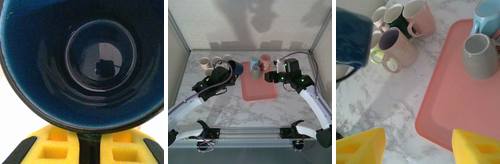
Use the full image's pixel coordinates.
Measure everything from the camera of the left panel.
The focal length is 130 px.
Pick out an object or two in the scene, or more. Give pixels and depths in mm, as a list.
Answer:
- mug (100, 65): 135 mm

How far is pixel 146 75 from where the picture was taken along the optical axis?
98 mm

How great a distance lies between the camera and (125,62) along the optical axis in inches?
5.14

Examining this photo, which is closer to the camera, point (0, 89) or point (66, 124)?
point (66, 124)

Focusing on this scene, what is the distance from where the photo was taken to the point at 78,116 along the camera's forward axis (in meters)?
0.072

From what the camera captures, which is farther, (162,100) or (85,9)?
(85,9)

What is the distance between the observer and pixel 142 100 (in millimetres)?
73

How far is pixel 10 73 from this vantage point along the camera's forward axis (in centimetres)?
6.4

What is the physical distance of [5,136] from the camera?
284 mm

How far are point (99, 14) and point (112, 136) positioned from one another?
101 mm

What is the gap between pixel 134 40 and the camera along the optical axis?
121 mm

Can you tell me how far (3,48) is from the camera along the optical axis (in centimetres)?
6.5

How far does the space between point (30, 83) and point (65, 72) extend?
0.169 ft

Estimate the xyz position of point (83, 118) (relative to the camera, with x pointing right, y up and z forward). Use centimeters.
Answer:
(0.1, -1.9, 7.0)

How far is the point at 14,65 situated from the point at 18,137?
27.7 centimetres

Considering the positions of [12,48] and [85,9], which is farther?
[85,9]

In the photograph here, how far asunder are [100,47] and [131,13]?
0.138 ft

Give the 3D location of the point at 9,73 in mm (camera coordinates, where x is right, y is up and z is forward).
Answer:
(-34, 4, 64)
